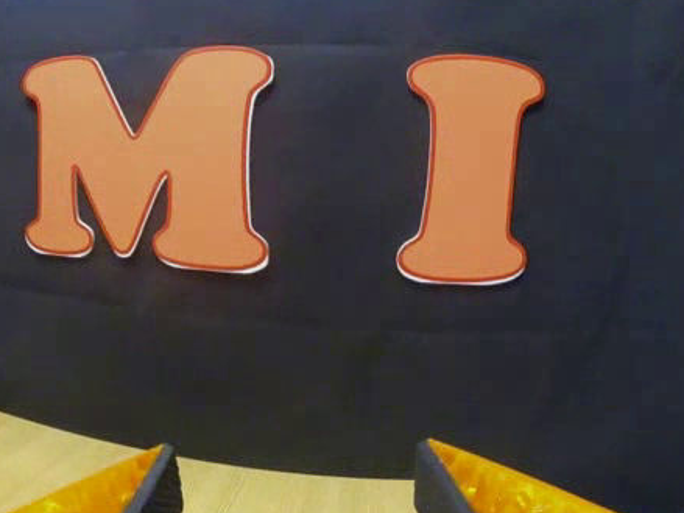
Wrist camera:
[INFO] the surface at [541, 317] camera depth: 591 millimetres
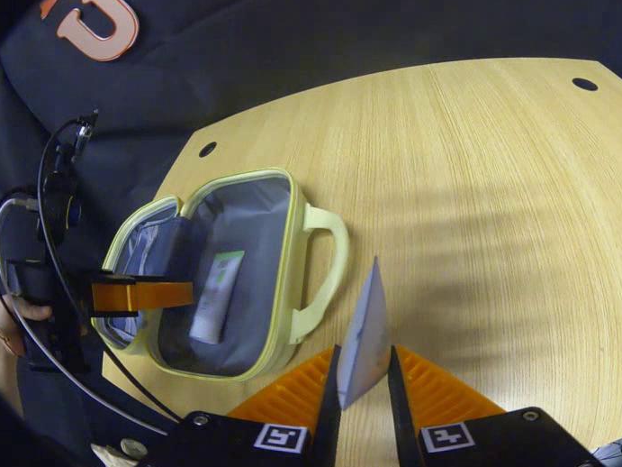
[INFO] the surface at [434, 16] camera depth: 345 millimetres
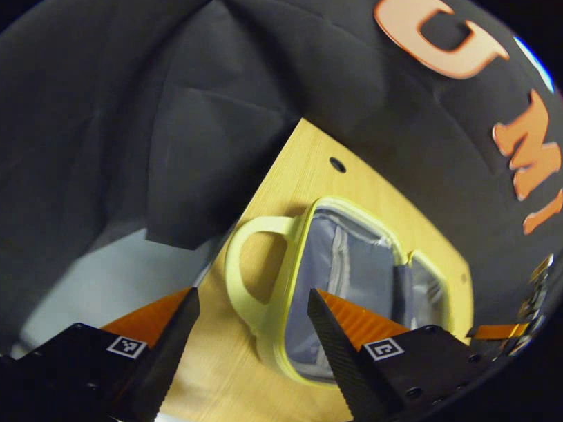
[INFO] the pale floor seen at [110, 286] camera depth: 700 millimetres
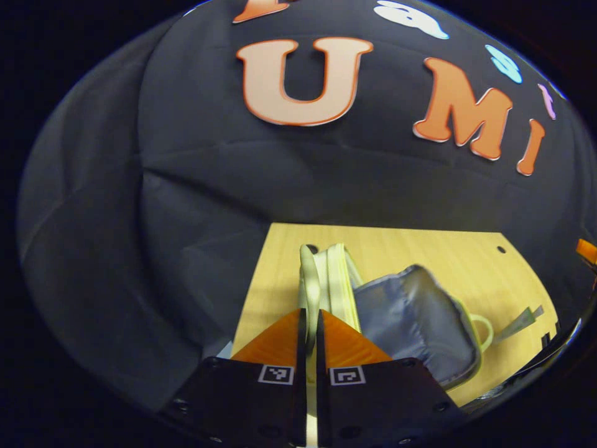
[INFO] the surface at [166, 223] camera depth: 570 millimetres
